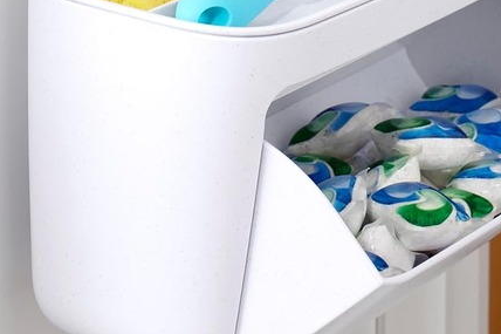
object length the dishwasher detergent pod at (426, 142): 5.9 cm.
